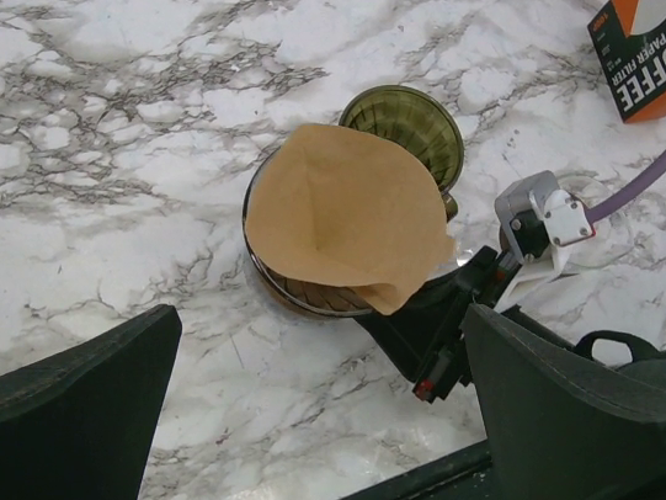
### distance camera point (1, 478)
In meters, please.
about 0.073 meters

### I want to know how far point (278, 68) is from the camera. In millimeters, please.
about 478 millimeters

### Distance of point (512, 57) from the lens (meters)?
about 0.537 meters

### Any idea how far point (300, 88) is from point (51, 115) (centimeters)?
about 22.5 centimeters

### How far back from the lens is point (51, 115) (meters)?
about 0.425 meters

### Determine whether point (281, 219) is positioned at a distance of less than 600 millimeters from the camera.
yes

